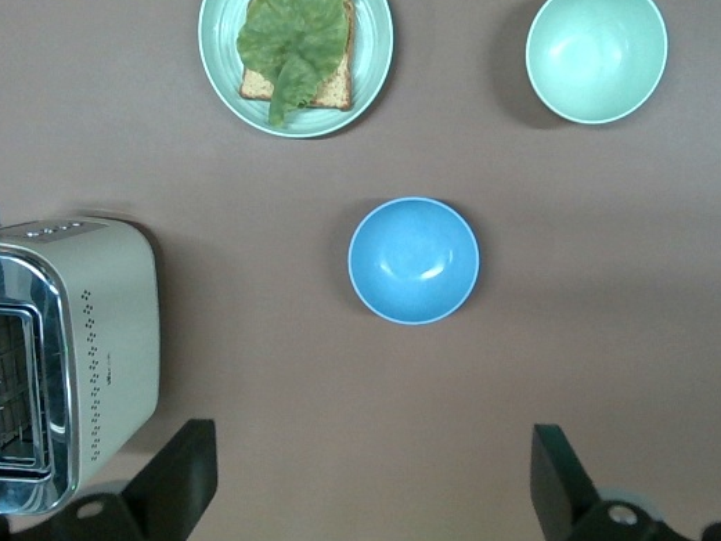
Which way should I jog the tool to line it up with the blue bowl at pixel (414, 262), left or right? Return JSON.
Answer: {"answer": "right"}
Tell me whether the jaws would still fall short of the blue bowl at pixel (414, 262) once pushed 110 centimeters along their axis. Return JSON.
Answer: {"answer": false}
